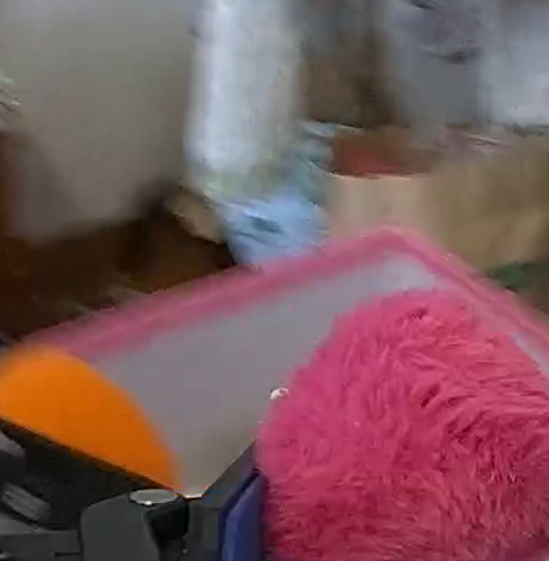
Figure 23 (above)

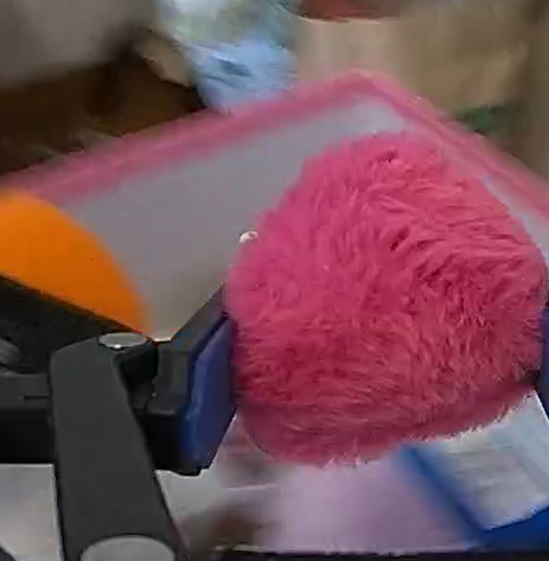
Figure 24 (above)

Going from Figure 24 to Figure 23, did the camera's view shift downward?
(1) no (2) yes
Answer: 1
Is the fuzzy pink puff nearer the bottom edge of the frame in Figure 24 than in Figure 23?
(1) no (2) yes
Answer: 1
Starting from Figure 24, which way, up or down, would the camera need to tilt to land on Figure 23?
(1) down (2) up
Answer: 2
